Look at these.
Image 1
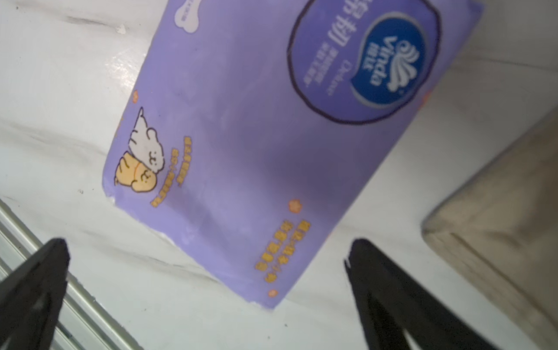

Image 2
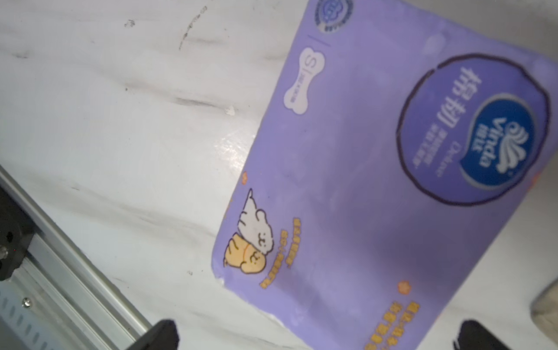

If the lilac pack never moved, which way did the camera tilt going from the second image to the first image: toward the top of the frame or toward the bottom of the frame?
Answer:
toward the bottom of the frame
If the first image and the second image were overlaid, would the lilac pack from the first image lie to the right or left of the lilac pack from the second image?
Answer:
left
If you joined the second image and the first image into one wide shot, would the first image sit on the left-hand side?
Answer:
no
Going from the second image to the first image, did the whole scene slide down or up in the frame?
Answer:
up
